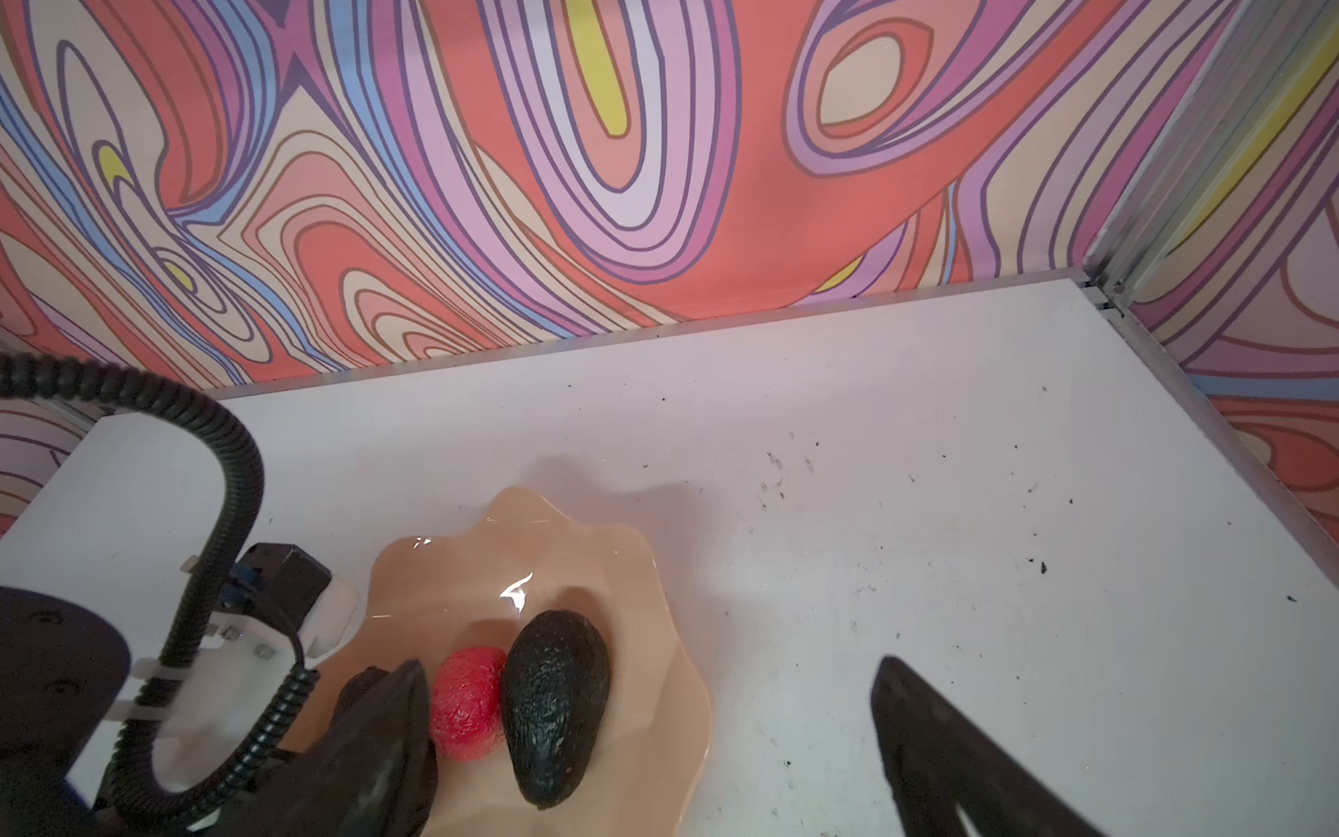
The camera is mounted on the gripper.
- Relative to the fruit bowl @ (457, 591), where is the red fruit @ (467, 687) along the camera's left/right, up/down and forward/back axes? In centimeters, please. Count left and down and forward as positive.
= -3.2, 3.0, -6.5
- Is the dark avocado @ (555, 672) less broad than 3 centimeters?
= no
